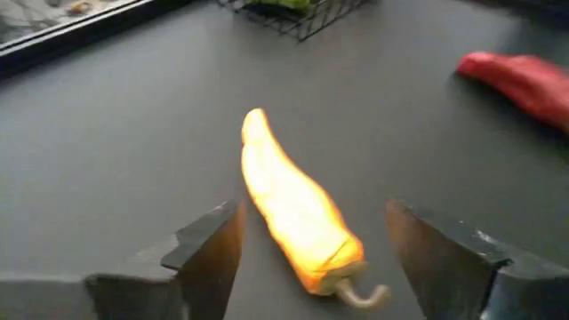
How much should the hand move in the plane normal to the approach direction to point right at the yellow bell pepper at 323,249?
6 millimeters to the right / 27 millimeters down
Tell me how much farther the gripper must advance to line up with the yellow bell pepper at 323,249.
~14 millimeters
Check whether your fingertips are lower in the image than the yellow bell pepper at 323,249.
no
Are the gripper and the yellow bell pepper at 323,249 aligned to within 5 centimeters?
yes
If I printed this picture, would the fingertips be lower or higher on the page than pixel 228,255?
higher
